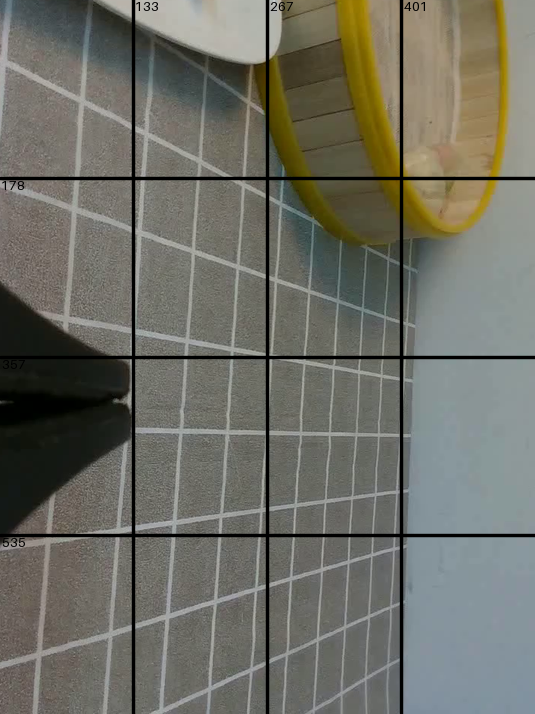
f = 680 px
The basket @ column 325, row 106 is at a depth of 36.1 cm.
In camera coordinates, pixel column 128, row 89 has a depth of 30.0 cm.
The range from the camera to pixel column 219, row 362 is 35.1 cm.
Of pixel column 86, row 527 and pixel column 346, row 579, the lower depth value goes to pixel column 86, row 527.
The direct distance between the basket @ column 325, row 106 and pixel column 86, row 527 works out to 24.0 cm.
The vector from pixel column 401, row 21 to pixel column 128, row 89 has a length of 24.6 cm.
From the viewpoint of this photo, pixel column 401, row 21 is 46.3 cm away.
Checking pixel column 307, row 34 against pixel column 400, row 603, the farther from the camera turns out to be pixel column 400, row 603.
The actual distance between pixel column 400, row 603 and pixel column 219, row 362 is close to 28.6 cm.
